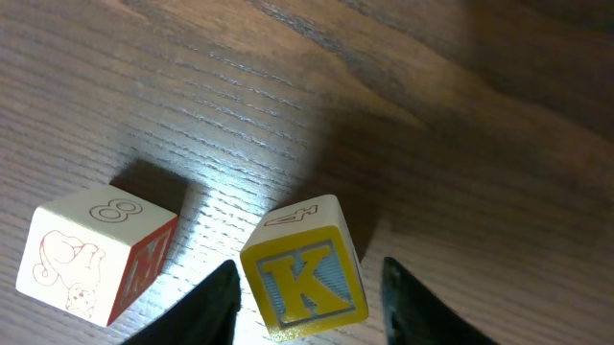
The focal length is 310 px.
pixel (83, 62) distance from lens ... 10.9 cm
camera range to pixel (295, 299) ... 8.4 cm
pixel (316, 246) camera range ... 8.2 cm
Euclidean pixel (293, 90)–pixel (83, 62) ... 7.5 cm
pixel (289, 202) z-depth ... 11.3 cm
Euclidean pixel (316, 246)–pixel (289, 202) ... 3.3 cm
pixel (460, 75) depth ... 10.1 cm
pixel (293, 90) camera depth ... 10.6 cm
